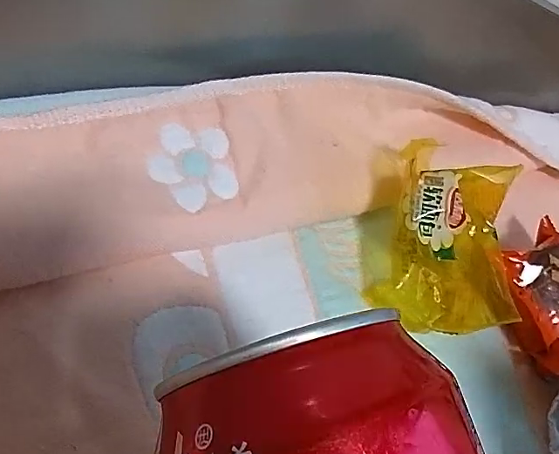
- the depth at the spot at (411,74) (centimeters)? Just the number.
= 32.3
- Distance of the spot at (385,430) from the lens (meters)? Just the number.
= 0.083
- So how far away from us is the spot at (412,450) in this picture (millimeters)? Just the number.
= 83
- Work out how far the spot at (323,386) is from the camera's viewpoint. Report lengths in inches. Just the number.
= 3.4
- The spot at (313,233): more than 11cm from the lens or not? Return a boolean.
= True
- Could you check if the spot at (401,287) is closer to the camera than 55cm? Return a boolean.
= True
